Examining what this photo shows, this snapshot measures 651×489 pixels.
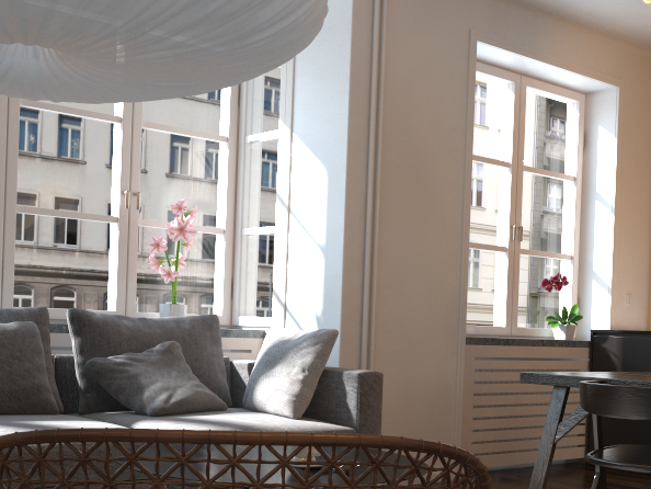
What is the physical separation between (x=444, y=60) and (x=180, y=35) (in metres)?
3.47

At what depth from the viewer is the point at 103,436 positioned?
3.46ft

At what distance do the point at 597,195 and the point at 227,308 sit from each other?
8.82 ft

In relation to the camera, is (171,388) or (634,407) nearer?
(634,407)

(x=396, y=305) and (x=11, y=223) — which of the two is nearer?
(x=11, y=223)

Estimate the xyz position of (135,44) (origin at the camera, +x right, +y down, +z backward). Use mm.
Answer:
(-425, -444, -2203)

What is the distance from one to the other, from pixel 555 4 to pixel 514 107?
0.66 m

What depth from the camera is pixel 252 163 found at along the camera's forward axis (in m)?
32.6

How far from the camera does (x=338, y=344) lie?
16.1ft

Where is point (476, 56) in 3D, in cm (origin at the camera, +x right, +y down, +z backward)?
(85, -105, -562)

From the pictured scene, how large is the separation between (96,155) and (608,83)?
162ft

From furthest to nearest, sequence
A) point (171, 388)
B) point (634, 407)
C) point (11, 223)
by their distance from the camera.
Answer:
point (11, 223) > point (171, 388) > point (634, 407)

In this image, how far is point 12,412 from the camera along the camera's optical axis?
3.80 metres

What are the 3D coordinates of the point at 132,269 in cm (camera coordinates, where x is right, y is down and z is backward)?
(-104, 13, -519)

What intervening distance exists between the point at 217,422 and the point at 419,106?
225cm

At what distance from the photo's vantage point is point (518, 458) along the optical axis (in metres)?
5.78

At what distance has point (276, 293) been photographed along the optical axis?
5.30m

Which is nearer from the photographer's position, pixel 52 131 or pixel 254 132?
pixel 254 132

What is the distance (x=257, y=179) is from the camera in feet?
106

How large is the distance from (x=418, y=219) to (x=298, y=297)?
775 millimetres

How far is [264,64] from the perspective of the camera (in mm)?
2536

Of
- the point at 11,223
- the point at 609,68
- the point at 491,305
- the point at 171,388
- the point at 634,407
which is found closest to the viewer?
the point at 634,407

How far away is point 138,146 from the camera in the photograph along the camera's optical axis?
5.26 m
